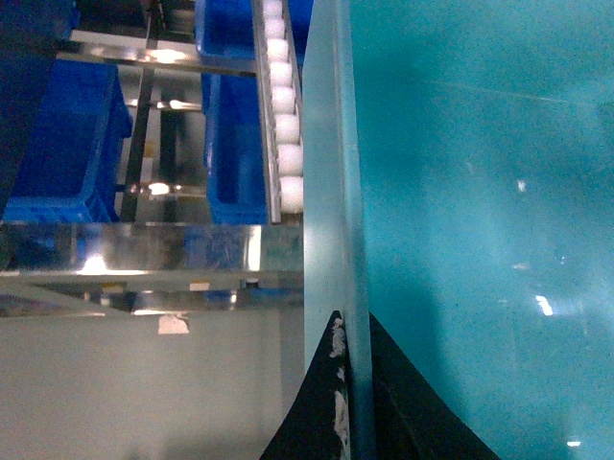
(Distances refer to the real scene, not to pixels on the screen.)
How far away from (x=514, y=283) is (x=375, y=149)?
10.3 centimetres

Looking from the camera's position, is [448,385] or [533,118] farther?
[533,118]

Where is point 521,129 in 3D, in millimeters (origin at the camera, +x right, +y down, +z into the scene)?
(126, -66, 235)

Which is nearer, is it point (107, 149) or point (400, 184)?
point (400, 184)

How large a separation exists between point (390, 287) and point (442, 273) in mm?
30

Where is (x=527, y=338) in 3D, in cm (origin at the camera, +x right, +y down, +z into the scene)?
(10.9, 5.2, 19.7)

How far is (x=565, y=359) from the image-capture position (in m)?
0.20

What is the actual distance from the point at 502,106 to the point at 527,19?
53 millimetres

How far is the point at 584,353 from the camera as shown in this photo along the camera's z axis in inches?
7.95

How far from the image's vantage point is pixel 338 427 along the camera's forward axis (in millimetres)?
64

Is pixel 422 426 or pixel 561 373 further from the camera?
pixel 561 373

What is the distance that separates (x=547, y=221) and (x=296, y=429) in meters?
0.21

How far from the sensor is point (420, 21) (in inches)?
7.44

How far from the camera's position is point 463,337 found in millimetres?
189

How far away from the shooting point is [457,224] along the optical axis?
20.7cm

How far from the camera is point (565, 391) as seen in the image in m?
0.19

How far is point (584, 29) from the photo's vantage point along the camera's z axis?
0.669 ft

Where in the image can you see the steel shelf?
(143, 260)
